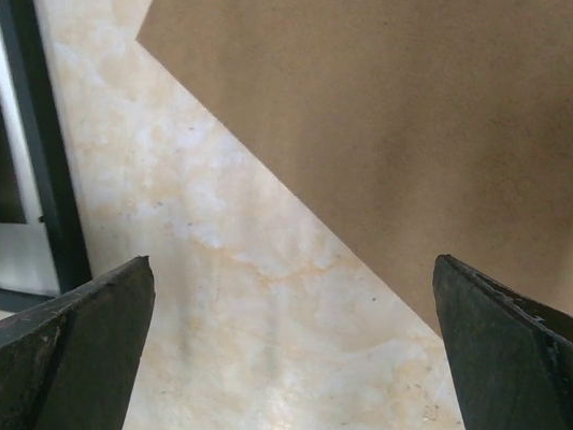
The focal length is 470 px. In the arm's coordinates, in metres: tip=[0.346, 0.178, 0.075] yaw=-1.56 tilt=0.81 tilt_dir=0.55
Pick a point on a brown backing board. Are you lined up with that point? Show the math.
Brown backing board: at (490, 96)
Where the gripper would land, going straight down: (360, 226)
Gap right in the image ≈ 0.049 m
Gap up in the image ≈ 0.054 m
Image right, in the arm's axes = (cos(yaw), sin(yaw)) = (cos(-1.56), sin(-1.56)) = (0.011, -1.000)
Image up, in the arm's axes = (-sin(yaw), cos(yaw)) = (1.000, 0.011)
Move = gap right · image right + gap up · image up = 0.049 · (0.011, -1.000) + 0.054 · (1.000, 0.011) = (0.055, -0.048) m
Target = tip + move = (0.346, 0.178) + (0.055, -0.048) = (0.401, 0.130) m
Length of the move = √(0.055² + (-0.048)²) = 0.073 m
Lined up (within 0.02 m)? 0.073 ≥ 0.02, so no
